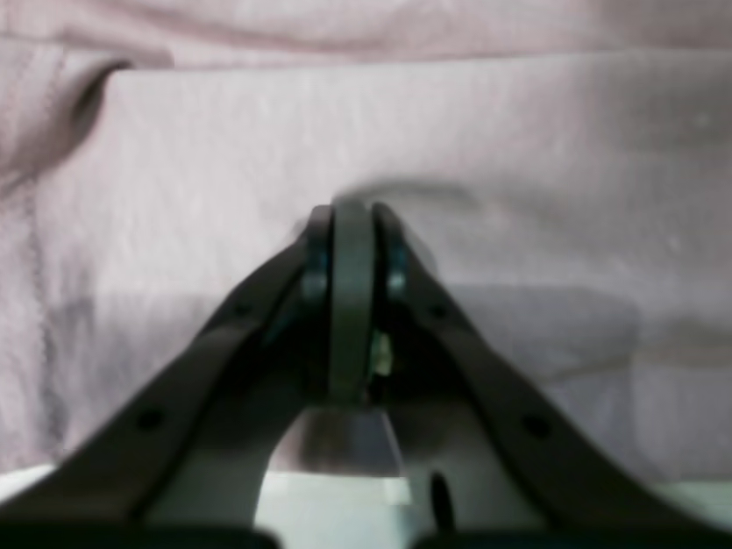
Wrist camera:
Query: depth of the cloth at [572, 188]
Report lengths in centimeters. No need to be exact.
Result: Maybe 13 cm.
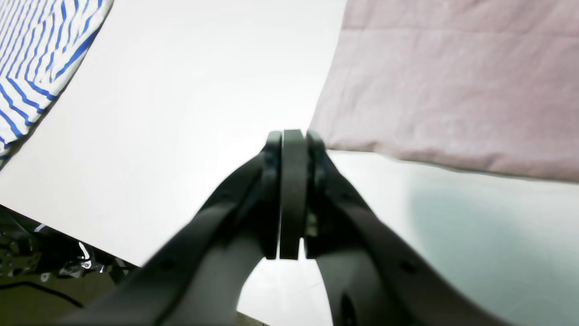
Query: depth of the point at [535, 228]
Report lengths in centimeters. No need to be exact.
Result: Maybe 15 cm.
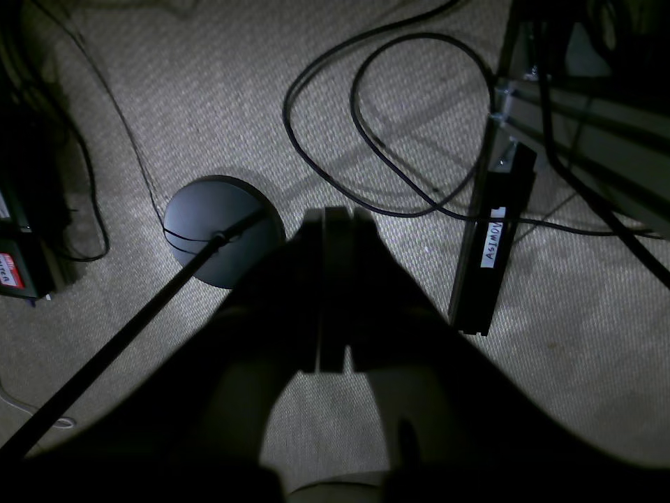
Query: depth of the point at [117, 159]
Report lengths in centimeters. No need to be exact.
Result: Maybe 74 cm.
